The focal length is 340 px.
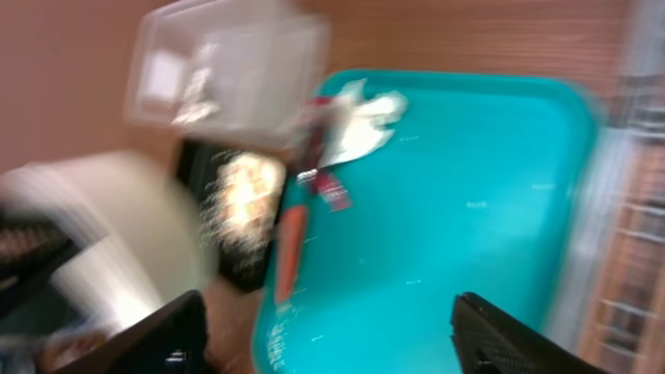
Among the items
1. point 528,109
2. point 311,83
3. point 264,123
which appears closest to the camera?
point 528,109

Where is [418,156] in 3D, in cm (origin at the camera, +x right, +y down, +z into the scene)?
(9.3, -3.1, 35.7)

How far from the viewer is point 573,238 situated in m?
0.265

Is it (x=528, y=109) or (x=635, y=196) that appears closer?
(x=635, y=196)

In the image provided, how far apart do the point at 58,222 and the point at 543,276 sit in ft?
1.180

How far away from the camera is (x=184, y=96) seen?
24.34 inches

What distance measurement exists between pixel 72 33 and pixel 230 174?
505 millimetres

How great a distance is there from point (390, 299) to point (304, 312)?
0.125 metres

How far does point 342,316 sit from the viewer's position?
0.393 meters

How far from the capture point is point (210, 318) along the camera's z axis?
1.807ft

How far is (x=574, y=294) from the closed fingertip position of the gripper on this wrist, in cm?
25.5

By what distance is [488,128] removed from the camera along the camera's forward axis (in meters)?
0.317

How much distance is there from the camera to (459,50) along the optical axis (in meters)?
0.345

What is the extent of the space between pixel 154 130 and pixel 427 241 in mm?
631

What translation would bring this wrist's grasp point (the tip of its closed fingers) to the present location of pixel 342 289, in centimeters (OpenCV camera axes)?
(1.5, 8.7, 30.2)

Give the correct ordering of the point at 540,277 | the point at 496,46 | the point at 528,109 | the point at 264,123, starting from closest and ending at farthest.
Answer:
the point at 540,277, the point at 528,109, the point at 496,46, the point at 264,123

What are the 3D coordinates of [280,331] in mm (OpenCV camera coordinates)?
(-67, 196, 451)

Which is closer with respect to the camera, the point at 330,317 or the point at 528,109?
the point at 528,109

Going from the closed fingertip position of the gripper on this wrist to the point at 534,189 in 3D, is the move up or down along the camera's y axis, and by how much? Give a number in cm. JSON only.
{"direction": "up", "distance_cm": 3.1}

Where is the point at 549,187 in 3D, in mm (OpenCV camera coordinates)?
(185, 2, 282)

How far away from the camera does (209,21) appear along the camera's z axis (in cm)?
54.9

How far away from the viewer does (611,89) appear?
0.871 ft

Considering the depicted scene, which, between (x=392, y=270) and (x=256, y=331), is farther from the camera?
(x=256, y=331)

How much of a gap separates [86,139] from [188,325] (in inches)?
33.30

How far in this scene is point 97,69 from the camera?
0.727 m

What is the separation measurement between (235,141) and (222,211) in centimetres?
11.5

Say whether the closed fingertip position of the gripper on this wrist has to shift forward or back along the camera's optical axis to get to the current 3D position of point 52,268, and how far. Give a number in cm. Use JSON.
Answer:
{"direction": "forward", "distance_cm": 11.5}
